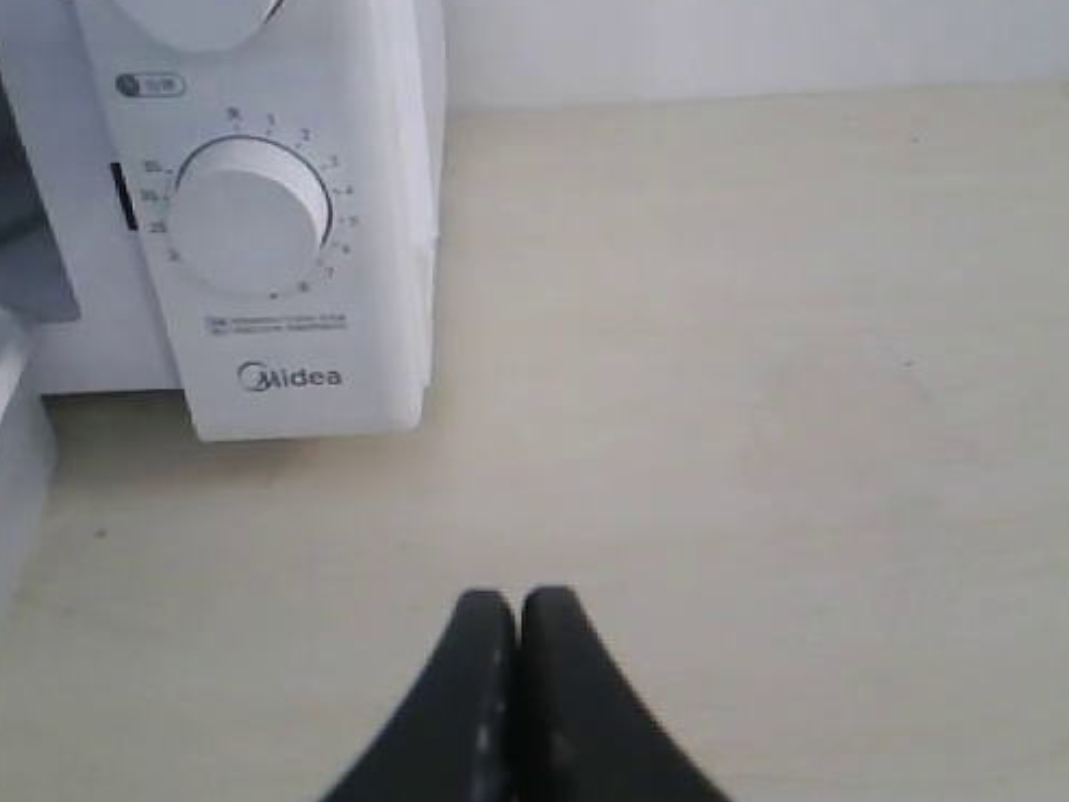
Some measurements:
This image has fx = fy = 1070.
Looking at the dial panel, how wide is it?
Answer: Around 46mm, I'd say.
